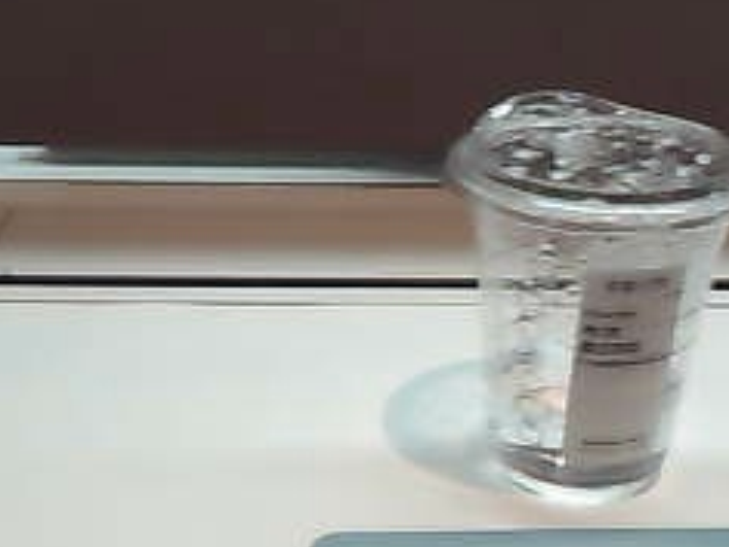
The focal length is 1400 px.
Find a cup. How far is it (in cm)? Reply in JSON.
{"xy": [600, 199], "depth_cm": 40.2}
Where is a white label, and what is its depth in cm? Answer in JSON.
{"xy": [622, 369], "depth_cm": 42.3}
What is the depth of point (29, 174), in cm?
73.1
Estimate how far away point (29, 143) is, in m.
0.72
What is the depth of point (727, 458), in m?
0.49
